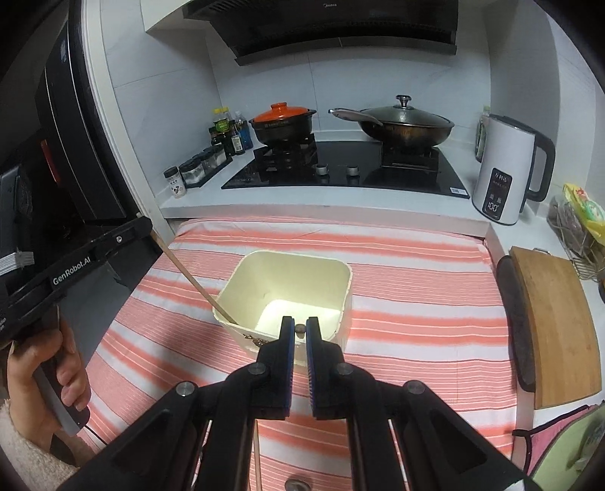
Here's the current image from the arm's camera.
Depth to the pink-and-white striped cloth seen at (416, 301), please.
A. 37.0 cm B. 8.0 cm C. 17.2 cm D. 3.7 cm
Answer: A.
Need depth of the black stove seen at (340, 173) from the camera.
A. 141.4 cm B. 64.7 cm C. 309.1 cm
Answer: B.
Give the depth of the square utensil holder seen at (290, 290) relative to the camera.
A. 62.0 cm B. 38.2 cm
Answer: B.
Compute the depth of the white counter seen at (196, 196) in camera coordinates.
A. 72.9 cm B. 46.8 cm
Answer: A.
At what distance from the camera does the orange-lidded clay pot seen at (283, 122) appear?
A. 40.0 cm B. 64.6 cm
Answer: B.
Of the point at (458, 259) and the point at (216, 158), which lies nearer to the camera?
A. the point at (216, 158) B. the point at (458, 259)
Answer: B.
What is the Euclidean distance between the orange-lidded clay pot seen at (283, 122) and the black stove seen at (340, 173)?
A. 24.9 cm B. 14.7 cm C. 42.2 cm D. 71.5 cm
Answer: A.
